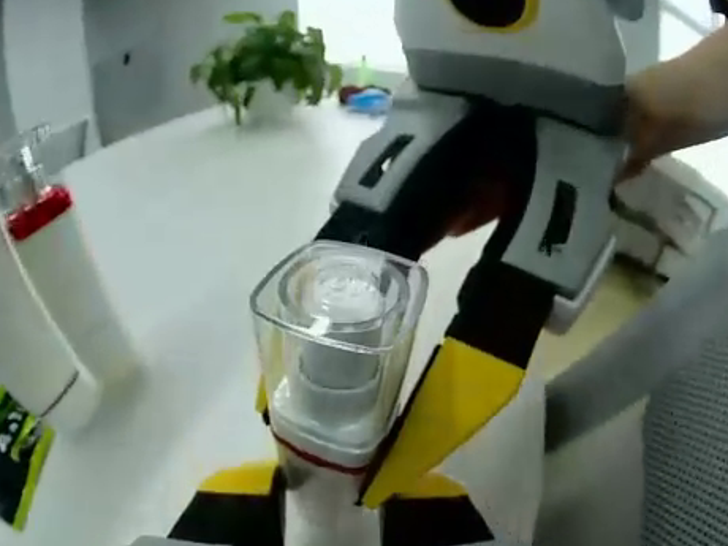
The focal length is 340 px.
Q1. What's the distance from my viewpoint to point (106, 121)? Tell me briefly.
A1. I'd estimate 243.3 cm.

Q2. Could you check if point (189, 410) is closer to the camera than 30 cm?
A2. Yep.

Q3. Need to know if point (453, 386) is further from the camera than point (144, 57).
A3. Nope.

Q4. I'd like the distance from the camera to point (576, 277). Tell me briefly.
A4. Its depth is about 7.1 cm.

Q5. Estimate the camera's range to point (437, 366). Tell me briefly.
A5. 7.3 cm from the camera.

